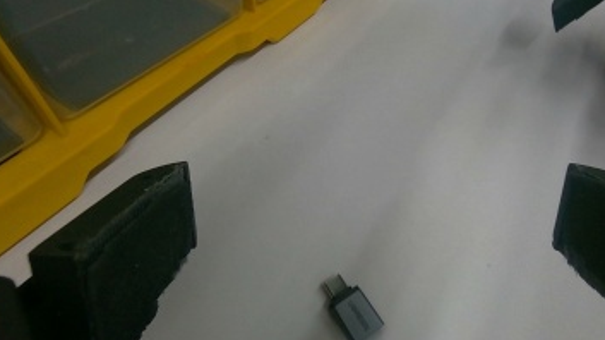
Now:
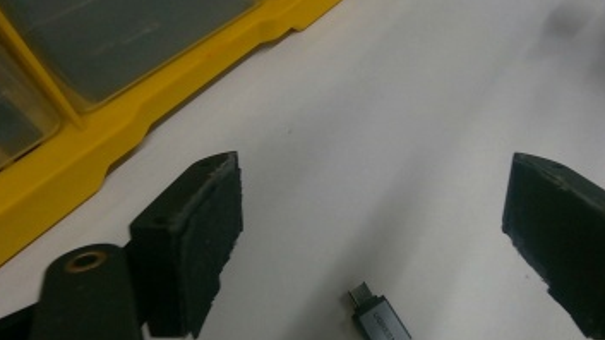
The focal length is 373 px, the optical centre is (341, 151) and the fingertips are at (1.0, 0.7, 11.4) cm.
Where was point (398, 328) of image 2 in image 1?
[371, 315]
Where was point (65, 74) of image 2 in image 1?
[48, 83]
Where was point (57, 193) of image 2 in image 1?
[38, 198]
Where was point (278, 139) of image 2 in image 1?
[255, 145]
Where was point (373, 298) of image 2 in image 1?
[347, 289]
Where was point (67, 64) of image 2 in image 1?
[50, 73]
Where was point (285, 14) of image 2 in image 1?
[260, 27]
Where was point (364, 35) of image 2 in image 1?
[336, 46]
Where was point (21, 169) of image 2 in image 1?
[1, 175]
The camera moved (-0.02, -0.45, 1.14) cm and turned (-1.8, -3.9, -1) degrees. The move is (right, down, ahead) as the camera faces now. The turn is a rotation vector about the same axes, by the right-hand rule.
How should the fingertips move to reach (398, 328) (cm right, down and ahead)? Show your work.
Match in image 1: (371, 315)
Lens distortion: small
With the camera's turn undone = (371, 315) rotated by (1.8, 3.9, 1) degrees = (393, 303)
Parallax in y = 303 − 328 = -25 px
Pixels from centre = 303 − 151 = 152 px
Depth = (focal length × move down − pixels from centre × move ahead) / parallax = (373 × (-0.45) − 152 × 1.14) / (-25) = (-167.85 − 173.28) / (-25) = -341.13 / (-25) = 13.6 cm
Right of the camera = (x − centre x) × depth / focal length = (398 − 341) × 13.6 / 373 = 2.1 cm
Down from the camera = (y − centre y) × depth / focal length = (328 − 151) × 13.6 / 373 = 6.5 cm
From the fingertips = (right, down, depth) − fingertips = (2.1, 6.5, 13.6) − (1.0, 0.7, 11.4) = (1.1, 5.8, 2.2) cm
Is that point where the fingertips would close? no
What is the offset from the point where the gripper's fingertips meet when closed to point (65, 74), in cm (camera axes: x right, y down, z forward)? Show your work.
Match in image 1: (48, 83)
Lens distortion: small
With the camera's turn undone = (48, 83) rotated by (1.8, 3.9, 1) degrees = (87, 70)
Parallax in x = 87 − 65 = 22 px
Pixels from centre = 87 − 341 = -254 px
Depth = (focal length × move right − pixels from centre × move ahead) / parallax = (373 × (-0.02) − (-254) × 1.14) / 22 = (-7.46 − (-289.56)) / 22 = 282.1 / 22 = 12.8 cm
Right of the camera = (x − centre x) × depth / focal length = (65 − 341) × 12.8 / 373 = -9.5 cm
Down from the camera = (y − centre y) × depth / focal length = (74 − 151) × 12.8 / 373 = -2.6 cm
From the fingertips = (right, down, depth) − fingertips = (-9.5, -2.6, 12.8) − (1.0, 0.7, 11.4) = (-10.5, -3.3, 1.4) cm
Is that point where the fingertips would close? no
